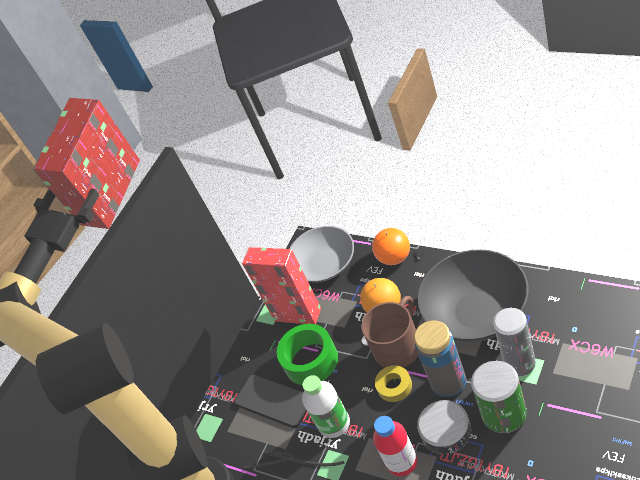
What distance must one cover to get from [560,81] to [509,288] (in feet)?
5.842

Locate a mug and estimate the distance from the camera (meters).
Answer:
(389, 328), 1.697 meters

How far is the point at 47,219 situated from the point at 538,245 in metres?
1.633

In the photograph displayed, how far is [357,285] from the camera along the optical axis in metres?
1.796

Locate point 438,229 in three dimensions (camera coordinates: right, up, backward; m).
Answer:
(0.382, 0.034, -2.977)

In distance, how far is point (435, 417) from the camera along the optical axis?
59.92 inches

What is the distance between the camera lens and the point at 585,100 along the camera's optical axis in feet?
10.347

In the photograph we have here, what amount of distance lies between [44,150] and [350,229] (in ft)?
5.119

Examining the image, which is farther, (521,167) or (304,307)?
(521,167)

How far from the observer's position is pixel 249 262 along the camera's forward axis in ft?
5.449

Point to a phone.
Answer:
(272, 401)

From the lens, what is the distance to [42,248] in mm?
1637

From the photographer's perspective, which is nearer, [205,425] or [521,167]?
[205,425]

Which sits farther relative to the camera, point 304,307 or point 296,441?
point 304,307

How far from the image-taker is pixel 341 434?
1.593 meters

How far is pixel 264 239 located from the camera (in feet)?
10.424

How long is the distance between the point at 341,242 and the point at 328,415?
0.433m

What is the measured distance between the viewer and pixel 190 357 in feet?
6.894

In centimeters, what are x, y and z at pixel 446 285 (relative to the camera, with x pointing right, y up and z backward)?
(23.4, -8.4, -170.8)
